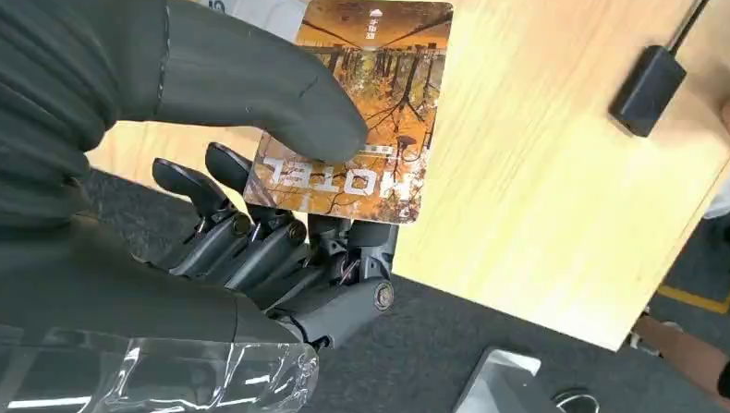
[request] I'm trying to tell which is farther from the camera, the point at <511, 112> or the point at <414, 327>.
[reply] the point at <414, 327>
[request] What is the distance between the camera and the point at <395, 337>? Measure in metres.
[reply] 1.33 metres
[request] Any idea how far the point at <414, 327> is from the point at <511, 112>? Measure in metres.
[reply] 1.12 metres
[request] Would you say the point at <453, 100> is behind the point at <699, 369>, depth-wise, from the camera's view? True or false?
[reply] false
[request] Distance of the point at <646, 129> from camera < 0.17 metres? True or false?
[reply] false
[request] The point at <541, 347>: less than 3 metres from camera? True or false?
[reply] true
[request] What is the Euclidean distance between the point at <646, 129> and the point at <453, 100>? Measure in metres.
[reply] 0.21 metres
